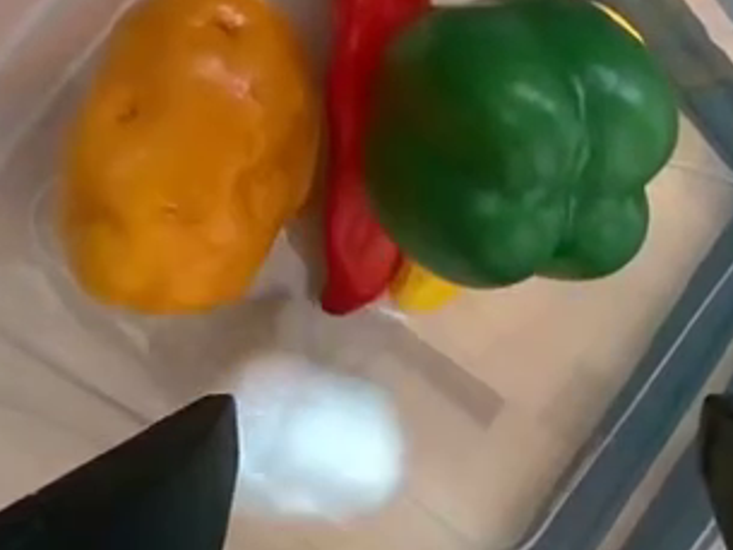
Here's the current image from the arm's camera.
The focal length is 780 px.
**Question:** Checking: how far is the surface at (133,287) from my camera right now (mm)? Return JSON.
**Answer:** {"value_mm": 203}

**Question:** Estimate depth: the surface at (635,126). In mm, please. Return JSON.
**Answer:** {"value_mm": 181}

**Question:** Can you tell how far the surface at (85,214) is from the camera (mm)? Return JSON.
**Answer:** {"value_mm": 200}

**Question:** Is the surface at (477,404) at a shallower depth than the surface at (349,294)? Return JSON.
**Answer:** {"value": false}

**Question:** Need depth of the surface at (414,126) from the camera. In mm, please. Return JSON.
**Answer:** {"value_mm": 199}

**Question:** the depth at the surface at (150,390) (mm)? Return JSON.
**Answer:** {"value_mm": 262}

